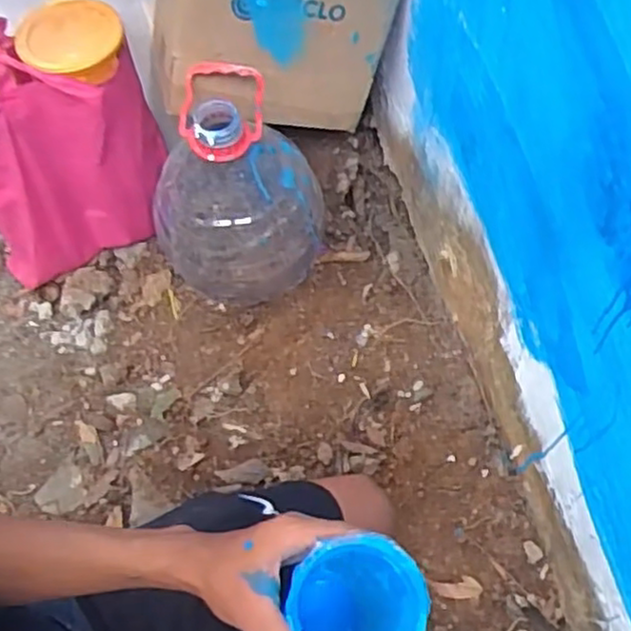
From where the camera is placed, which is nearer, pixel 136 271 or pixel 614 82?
pixel 614 82

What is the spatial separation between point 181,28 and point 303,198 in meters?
0.26

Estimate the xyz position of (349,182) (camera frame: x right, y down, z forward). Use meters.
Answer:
(0.058, -0.223, 1.210)

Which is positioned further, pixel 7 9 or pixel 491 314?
pixel 7 9

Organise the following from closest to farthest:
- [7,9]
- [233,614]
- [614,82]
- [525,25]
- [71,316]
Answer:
[233,614] → [614,82] → [525,25] → [7,9] → [71,316]

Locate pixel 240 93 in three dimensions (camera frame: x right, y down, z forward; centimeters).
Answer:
(-9.8, -29.1, 95.9)

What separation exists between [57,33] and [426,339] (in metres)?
0.61

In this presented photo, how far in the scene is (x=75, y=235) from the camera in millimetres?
1095

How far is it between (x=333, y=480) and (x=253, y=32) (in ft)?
1.87

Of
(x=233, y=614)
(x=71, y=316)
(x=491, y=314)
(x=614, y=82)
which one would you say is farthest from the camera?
(x=71, y=316)

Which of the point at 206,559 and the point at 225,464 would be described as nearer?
the point at 206,559

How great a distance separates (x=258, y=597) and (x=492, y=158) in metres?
0.53

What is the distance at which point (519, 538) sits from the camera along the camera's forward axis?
33.21 inches

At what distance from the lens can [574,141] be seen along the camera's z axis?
0.62 m

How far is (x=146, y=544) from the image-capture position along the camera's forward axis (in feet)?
1.66

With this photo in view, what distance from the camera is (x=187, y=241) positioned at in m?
0.98

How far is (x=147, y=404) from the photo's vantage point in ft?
3.41

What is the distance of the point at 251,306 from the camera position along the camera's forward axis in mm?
1093

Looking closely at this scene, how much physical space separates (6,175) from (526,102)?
67.8 cm

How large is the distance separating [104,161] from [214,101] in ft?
0.61

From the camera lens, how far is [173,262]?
1.13 m

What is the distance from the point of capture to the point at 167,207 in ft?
3.27

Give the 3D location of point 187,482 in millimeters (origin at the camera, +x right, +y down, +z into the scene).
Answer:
(-169, 222, 945)
